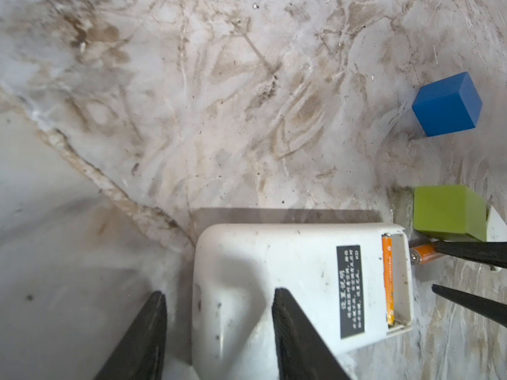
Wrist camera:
Operator: From the camera's view, which way would the green cube near (448, 207) have to be slid to move it away from the gripper, right or left?
Robot: right
Operator: If the left side of the image is trimmed away right up to the gripper, is the orange battery near (385, 236) removed?
Robot: no
Operator: The green cube near (448, 207) never gets reached by a sideways scan starting at the image centre if the scan goes which way, left or right?
Robot: left
Operator: Measuring sideways from the blue cube near (448, 100), which edge of the frame, right or left, could a ruler reach only in the longest distance?
Robot: left
Operator: Panning which way, right or left, would be sensible if you want the blue cube near (448, 100) centred in the shot?
Robot: right
